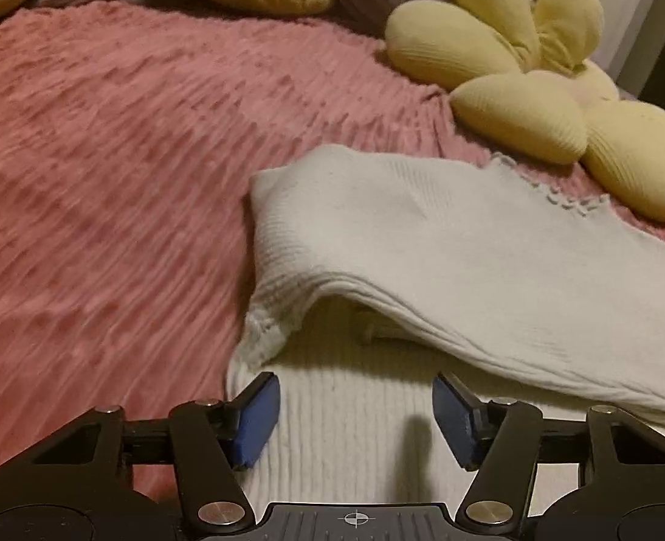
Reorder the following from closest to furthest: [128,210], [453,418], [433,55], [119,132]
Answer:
1. [453,418]
2. [128,210]
3. [119,132]
4. [433,55]

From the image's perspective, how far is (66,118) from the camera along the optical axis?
11.81 inches

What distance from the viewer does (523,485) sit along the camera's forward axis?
66 millimetres

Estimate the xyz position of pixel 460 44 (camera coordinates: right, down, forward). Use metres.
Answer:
(0.154, -0.277, 0.492)

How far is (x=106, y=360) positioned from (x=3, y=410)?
2.05 inches

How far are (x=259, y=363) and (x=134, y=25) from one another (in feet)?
1.754

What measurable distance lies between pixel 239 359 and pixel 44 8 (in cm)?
69.7

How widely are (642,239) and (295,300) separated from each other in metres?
0.347

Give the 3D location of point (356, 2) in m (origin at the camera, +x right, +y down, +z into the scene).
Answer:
(0.033, -0.414, 0.617)

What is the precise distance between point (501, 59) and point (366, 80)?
0.185 m

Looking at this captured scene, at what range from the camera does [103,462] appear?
0.232ft

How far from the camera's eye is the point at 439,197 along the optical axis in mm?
301

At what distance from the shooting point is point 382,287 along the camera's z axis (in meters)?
0.172

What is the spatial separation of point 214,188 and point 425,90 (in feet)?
0.970

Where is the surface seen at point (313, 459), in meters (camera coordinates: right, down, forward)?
(-0.007, 0.066, 0.150)

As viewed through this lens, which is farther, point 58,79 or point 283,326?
point 58,79

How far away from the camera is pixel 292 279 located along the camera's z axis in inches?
6.60

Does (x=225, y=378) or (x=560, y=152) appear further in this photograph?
(x=560, y=152)

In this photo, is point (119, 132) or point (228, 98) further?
point (228, 98)

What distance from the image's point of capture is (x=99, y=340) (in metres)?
0.179

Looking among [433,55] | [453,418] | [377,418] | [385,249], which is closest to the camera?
[453,418]

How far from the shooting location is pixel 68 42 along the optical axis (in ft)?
1.377

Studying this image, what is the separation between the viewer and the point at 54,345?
17.0 centimetres
